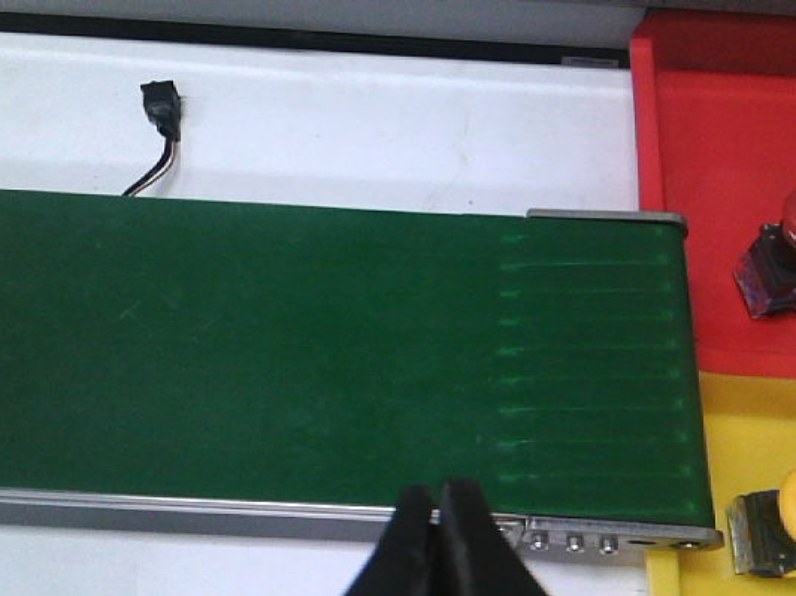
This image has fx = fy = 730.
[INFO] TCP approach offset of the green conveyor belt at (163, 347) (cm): 21.0
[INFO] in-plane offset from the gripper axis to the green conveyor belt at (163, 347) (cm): left: 12.6; down: 4.8
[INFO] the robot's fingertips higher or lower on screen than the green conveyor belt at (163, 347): lower
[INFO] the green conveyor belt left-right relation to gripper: left
